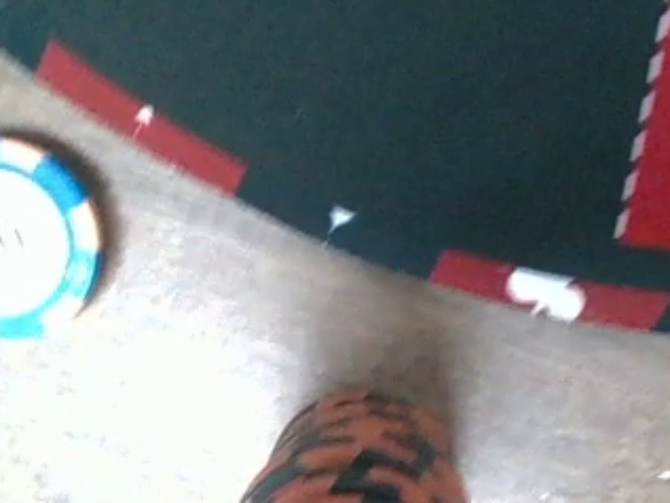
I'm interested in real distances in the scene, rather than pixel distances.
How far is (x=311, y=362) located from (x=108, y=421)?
45 mm

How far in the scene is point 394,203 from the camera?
0.16 m

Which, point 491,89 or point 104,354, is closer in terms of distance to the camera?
point 491,89

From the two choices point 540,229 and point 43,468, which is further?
point 43,468

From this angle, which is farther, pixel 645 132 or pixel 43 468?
pixel 43 468

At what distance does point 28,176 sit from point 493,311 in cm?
9.4

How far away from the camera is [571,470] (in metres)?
0.17

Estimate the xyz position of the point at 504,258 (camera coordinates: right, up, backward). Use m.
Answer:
(0.033, -0.001, -0.159)

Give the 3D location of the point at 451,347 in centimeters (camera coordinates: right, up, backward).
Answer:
(2.4, -2.0, -16.6)

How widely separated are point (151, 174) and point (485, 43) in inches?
2.75

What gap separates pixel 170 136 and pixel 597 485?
11.2cm

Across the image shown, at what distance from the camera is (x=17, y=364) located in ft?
0.59

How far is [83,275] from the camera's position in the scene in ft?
0.55

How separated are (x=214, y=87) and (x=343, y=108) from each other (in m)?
0.03

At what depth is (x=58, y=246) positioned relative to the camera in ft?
0.55

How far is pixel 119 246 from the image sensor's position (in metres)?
0.17

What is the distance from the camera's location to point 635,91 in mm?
151

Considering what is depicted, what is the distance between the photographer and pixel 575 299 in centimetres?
15.9

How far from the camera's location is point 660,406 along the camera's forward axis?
0.16 metres

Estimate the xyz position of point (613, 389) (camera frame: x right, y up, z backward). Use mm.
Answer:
(57, -28, -164)

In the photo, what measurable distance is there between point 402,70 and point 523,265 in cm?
4.4
